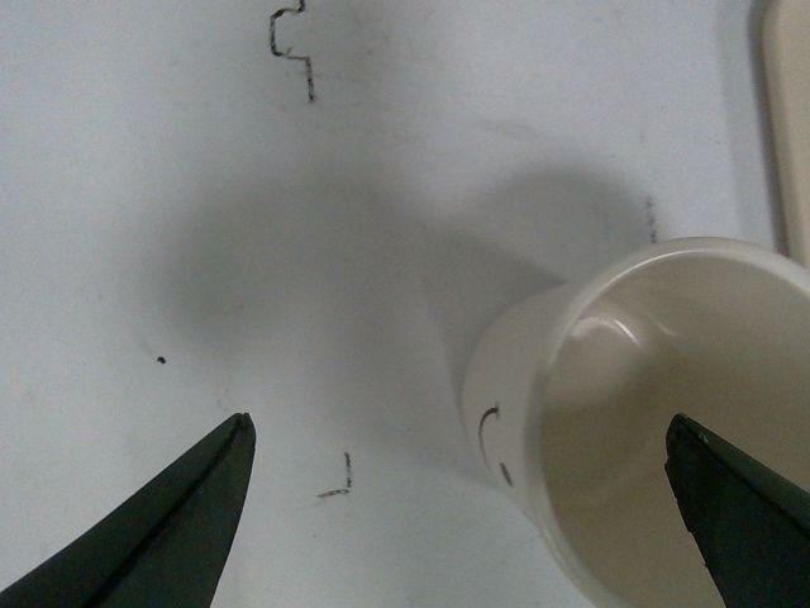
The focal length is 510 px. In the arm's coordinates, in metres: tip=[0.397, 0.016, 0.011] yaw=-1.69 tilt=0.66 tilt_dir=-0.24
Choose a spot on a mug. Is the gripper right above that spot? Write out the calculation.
Mug: pixel (632, 419)
Where the gripper would land: (401, 398)
Error right in the image ≈ 0.094 m
Error up in the image ≈ -0.008 m
Image right, in the arm's axes = (cos(yaw), sin(yaw)) = (cos(-1.69), sin(-1.69)) = (-0.119, -0.993)
Image up, in the arm's axes = (-sin(yaw), cos(yaw)) = (0.993, -0.119)
Move = error right × image right + error up × image up = 0.094 × (-0.119, -0.993) + (-0.008) × (0.993, -0.119) = (-0.019, -0.092) m
Target = tip + move = (0.397, 0.016) + (-0.019, -0.092) = (0.378, -0.076) m
Length of the move = √((-0.019)² + (-0.092)²) = 0.094 m
Lined up (within 0.02 m)? 0.094 ≥ 0.02, so no
